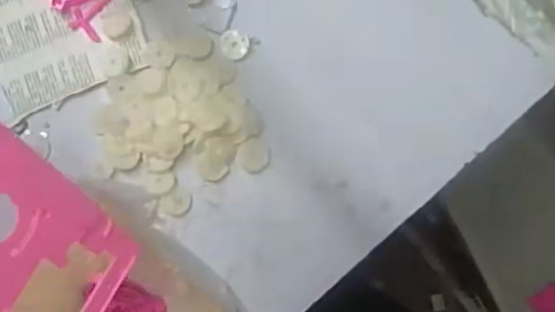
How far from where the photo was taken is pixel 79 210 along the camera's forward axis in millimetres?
334

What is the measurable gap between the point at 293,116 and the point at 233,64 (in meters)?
0.060

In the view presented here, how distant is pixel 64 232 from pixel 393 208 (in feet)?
0.776

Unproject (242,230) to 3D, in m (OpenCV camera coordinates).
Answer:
(-0.026, 0.055, 0.467)

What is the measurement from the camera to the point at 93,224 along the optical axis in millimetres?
342

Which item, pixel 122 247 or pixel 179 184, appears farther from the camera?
pixel 179 184

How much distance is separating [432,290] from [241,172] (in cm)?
74.7

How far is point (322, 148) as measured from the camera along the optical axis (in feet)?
1.548

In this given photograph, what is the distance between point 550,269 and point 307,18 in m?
0.646

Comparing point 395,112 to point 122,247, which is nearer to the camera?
point 122,247

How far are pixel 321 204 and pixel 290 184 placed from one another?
0.088ft

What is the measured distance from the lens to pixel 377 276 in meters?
1.122

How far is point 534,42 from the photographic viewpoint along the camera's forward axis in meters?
0.484

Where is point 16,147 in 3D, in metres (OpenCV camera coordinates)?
(-0.129, -0.004, 0.298)

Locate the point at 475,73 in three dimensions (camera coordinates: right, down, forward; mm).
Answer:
(145, -61, 480)

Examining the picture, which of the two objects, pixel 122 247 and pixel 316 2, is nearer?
pixel 122 247

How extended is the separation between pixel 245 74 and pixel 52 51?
15.4 cm

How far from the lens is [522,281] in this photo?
36.98 inches

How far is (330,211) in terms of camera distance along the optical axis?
1.522ft

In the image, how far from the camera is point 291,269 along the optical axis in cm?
46.1

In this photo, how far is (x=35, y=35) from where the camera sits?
0.482 metres
